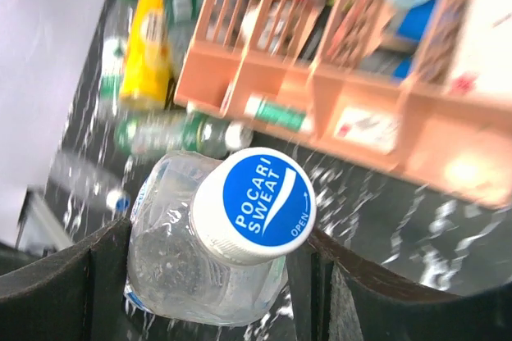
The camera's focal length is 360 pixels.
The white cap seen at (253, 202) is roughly 35 mm across.
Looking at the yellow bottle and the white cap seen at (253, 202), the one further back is the yellow bottle.
